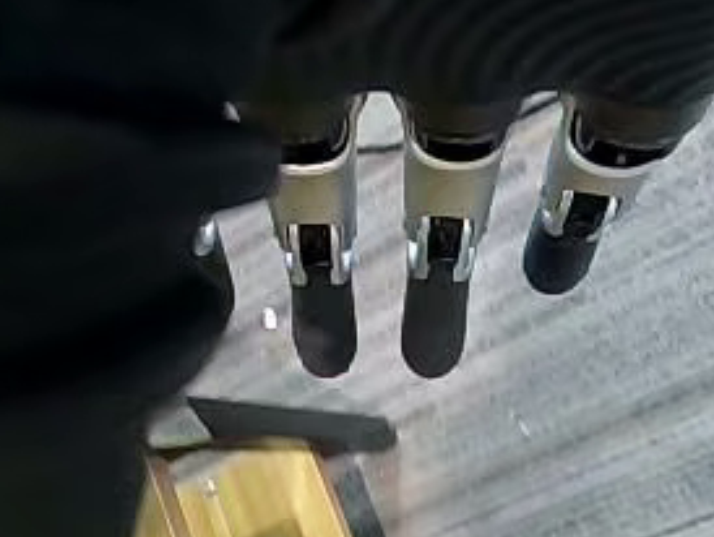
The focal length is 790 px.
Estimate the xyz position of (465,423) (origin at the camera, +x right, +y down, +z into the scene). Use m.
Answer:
(0.082, 0.117, 0.582)

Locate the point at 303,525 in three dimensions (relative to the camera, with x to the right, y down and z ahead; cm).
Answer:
(-3.7, 17.5, 51.9)

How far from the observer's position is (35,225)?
0.155 feet

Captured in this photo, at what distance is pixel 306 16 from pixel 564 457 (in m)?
0.529

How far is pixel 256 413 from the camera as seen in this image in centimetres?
47.0

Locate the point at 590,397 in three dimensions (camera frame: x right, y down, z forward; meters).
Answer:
(0.166, 0.091, 0.544)

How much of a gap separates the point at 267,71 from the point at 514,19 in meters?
0.023

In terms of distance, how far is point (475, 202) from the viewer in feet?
0.467

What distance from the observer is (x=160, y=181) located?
0.052 metres

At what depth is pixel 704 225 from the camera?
0.528m

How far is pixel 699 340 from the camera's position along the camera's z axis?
51.8cm

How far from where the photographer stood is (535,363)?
22.24 inches

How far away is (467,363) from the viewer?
58.9cm

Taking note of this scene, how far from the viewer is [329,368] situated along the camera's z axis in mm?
181
